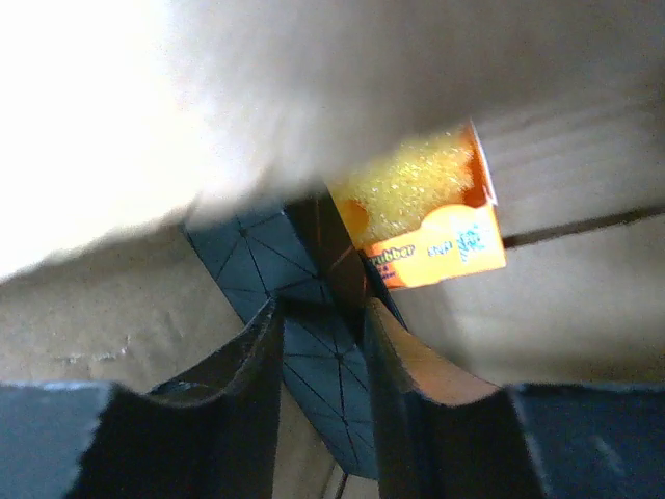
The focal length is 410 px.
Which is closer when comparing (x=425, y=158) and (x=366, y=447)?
(x=425, y=158)

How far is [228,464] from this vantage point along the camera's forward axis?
0.205ft

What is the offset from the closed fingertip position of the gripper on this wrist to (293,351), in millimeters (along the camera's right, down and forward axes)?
(-13, 21, 18)

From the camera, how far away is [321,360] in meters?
0.162

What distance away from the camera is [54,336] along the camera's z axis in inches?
4.63

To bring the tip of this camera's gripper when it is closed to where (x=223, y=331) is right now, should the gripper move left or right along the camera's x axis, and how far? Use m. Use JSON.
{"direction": "left", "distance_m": 0.042}

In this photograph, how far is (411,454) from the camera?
64mm

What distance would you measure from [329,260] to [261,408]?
0.062m

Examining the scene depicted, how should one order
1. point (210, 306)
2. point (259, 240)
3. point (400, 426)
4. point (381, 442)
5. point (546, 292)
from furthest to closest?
point (546, 292)
point (210, 306)
point (259, 240)
point (381, 442)
point (400, 426)

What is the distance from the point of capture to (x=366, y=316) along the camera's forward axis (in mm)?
132

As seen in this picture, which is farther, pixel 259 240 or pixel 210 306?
pixel 210 306

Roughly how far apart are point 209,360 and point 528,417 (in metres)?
0.072

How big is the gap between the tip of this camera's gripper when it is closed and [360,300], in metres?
0.013

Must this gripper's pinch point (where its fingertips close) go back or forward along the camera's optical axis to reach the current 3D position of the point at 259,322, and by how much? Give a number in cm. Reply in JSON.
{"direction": "back", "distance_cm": 3.2}

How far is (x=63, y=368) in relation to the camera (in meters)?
0.118

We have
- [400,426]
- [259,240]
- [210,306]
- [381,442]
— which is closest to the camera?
[400,426]

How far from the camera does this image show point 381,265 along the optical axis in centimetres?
17.3

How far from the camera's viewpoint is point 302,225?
13.3 centimetres

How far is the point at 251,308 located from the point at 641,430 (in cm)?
14.4

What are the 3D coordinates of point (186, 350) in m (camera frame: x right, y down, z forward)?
(-0.054, 0.038, 0.152)

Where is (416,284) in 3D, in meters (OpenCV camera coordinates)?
(0.036, 0.014, 0.173)

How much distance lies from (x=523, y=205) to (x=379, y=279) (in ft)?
0.218

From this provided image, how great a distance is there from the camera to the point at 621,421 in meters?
0.032

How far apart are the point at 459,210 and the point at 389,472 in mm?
96

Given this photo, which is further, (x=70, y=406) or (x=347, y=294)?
(x=347, y=294)

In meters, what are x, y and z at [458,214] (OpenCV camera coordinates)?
(0.048, -0.013, 0.152)

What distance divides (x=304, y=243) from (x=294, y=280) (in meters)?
0.017
